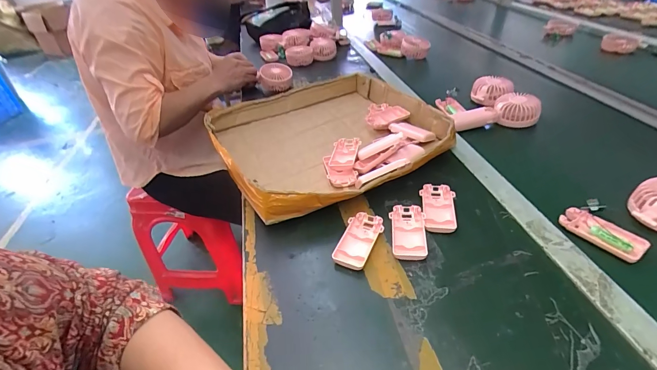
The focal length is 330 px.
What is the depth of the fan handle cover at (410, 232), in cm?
47.3
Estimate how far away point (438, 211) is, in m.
0.50
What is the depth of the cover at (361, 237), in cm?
46.8
